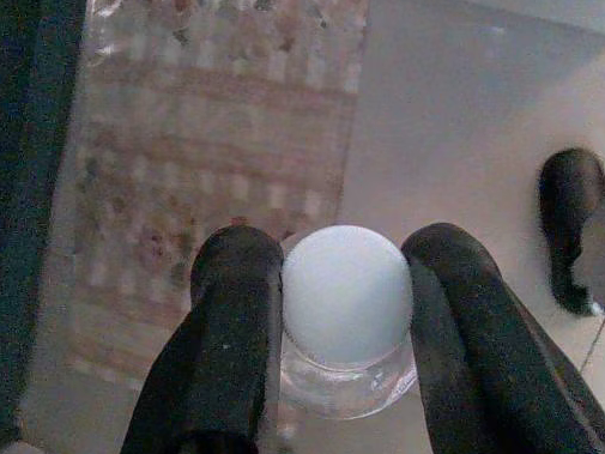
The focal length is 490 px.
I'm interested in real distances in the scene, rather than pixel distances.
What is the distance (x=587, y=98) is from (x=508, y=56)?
0.337 feet

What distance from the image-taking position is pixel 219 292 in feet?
0.243

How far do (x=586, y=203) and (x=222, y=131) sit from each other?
1.516ft

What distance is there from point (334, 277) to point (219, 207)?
1.994 feet

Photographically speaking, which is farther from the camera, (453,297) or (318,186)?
(318,186)

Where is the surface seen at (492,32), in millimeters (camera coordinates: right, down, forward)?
(226, -230, 569)

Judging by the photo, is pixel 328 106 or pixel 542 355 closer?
pixel 542 355

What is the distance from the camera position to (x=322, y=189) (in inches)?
25.46

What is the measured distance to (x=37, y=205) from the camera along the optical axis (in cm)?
71.1

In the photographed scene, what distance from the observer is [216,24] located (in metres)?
0.644

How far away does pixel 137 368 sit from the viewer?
0.766 m

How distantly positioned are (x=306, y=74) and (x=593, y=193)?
37.4 cm

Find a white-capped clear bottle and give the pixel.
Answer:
(348,301)

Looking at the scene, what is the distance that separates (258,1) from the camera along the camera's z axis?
0.626 meters

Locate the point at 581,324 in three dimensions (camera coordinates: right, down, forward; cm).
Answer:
(34.8, 12.1, 59.5)

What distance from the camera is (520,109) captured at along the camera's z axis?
574mm

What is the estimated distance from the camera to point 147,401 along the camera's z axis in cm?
6.1

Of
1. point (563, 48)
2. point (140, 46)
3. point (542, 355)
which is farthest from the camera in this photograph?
point (140, 46)
